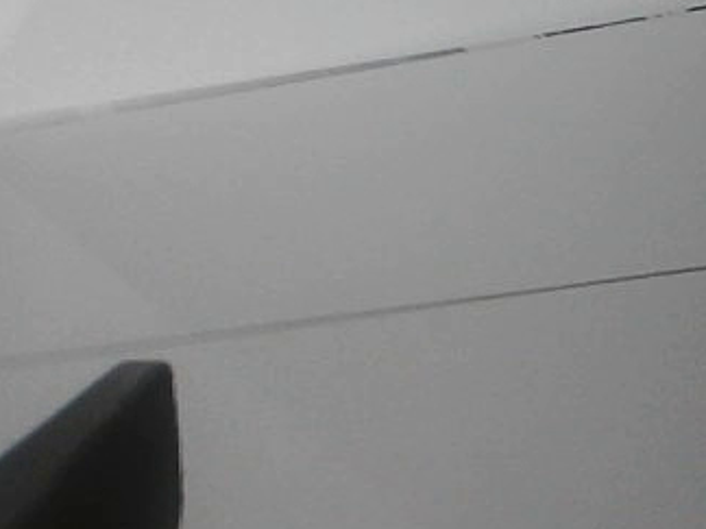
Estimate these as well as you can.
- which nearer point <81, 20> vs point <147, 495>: point <147, 495>
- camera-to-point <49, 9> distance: 92.8 centimetres
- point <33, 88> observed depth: 99.0 centimetres
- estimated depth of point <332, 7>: 90.1 centimetres
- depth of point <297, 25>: 91.6 centimetres
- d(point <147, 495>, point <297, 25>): 83.5 centimetres
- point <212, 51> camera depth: 94.4 centimetres
